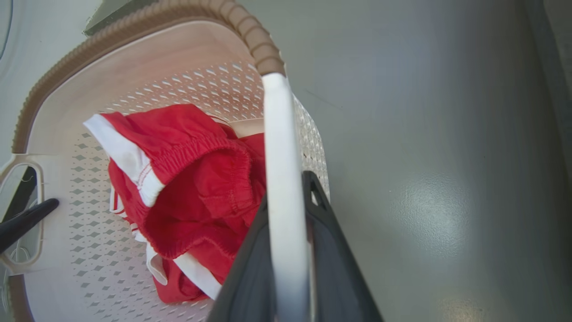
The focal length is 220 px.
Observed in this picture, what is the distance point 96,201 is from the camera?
9.13 inches

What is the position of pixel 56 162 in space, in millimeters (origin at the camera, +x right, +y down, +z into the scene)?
(-226, 2, 206)

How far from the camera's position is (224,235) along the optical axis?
16.0cm

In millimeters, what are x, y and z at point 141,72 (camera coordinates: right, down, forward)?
(-114, -69, 170)

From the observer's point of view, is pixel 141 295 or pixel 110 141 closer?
pixel 110 141

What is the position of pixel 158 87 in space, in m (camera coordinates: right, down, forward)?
(-0.111, -0.063, 0.189)

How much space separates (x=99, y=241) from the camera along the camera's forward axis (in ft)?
0.752

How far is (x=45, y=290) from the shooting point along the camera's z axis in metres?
0.189

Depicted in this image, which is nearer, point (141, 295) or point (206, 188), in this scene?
point (206, 188)

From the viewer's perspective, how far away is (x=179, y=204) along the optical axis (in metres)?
0.162

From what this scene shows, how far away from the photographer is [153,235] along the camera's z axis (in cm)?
15.7

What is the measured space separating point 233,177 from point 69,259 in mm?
209

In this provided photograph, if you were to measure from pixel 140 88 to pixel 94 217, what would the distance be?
0.506 ft

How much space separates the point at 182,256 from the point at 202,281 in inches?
1.08

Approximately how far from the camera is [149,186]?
0.137 metres

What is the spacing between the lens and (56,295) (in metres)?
0.193

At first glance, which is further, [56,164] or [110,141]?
[56,164]

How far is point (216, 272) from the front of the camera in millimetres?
171

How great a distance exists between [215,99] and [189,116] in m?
0.051

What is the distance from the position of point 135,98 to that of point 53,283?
19.4cm

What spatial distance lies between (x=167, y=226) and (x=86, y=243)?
140mm
